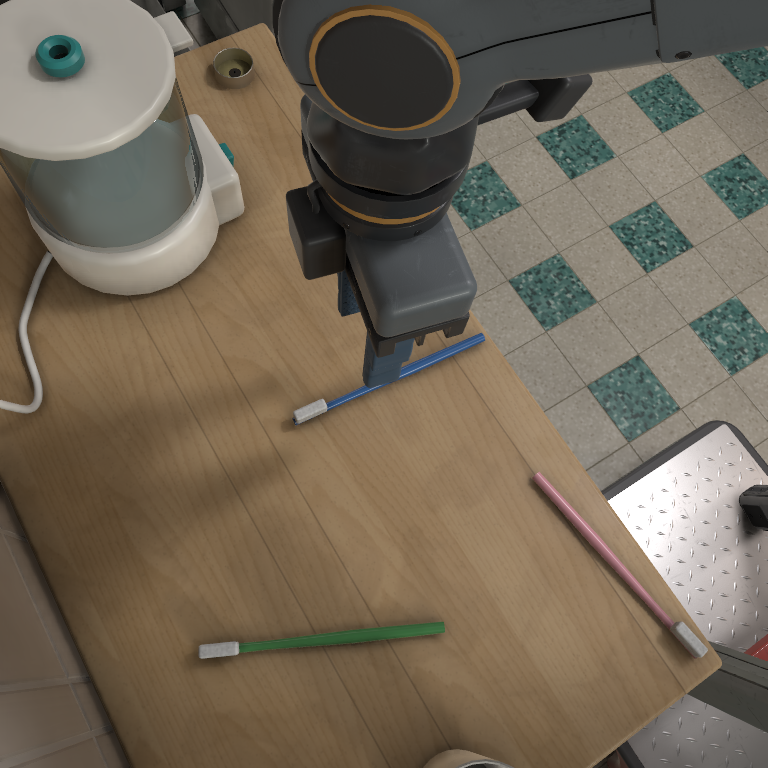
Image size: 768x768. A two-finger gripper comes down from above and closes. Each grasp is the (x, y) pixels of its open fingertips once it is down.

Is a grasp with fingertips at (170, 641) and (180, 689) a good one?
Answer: No

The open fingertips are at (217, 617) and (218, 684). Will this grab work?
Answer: Yes

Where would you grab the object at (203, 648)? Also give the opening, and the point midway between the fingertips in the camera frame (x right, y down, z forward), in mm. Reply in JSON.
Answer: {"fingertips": [[220, 674], [221, 627]], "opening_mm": 31, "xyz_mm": [-116, 190, 502]}

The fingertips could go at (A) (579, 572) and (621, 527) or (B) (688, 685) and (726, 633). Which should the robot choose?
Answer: A

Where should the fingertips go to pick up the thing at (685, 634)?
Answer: [[598, 574], [624, 549]]

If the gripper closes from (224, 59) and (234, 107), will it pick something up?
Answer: No

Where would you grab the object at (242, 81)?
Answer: [[233, 71], [238, 97]]

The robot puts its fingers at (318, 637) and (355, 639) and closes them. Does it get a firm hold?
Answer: No

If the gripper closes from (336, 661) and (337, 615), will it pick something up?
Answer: Yes

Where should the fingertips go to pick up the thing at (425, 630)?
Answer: [[341, 615], [344, 660]]

